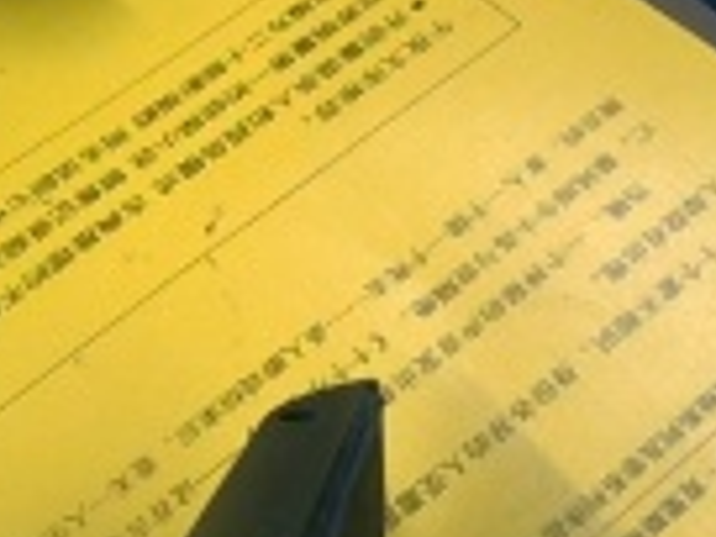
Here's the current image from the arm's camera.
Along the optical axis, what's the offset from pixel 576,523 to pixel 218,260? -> 4.0 centimeters
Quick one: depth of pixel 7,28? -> 18.3 centimeters
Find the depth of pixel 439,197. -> 13.3 centimeters
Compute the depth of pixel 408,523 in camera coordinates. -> 10.1 centimeters
